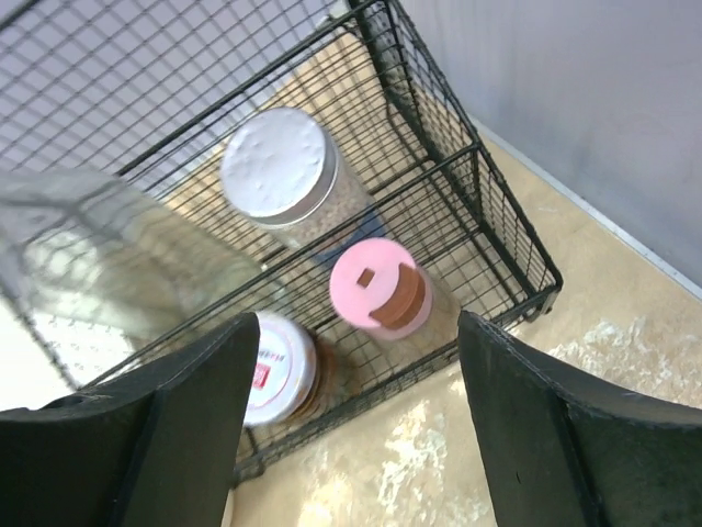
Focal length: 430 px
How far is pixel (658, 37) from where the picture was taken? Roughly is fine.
around 21 centimeters
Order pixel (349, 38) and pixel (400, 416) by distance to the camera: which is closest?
pixel (400, 416)
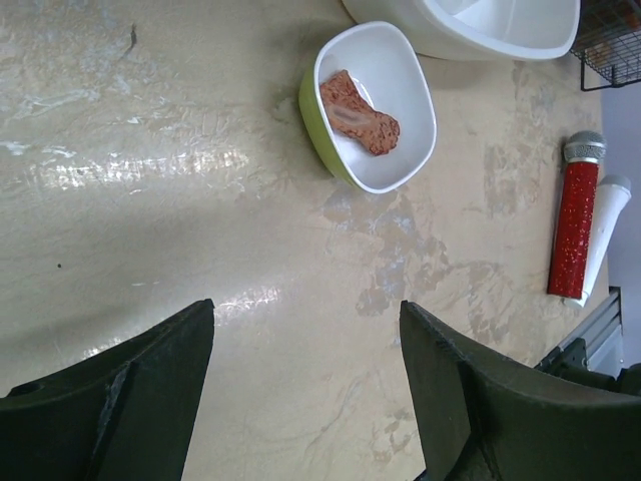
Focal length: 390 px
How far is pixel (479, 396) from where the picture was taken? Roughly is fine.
around 7 centimeters
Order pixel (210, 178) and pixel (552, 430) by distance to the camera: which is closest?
pixel (552, 430)
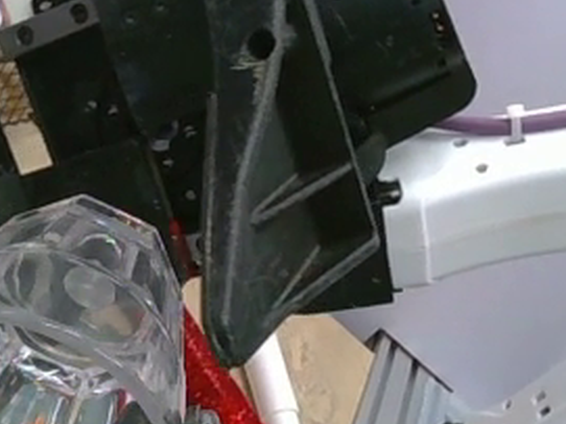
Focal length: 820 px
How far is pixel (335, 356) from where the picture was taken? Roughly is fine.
around 76 centimeters
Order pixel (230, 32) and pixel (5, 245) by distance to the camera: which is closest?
pixel (5, 245)
